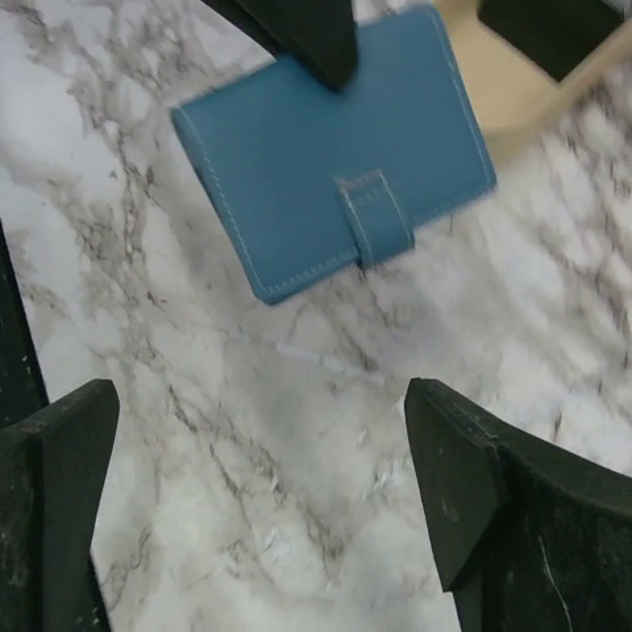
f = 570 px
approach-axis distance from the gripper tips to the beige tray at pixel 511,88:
10.4 inches
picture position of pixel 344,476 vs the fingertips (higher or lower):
Lower
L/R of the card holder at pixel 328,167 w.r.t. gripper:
Right
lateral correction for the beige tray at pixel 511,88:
Right
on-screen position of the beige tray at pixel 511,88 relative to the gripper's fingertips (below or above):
Above
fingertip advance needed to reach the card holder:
3.5 inches
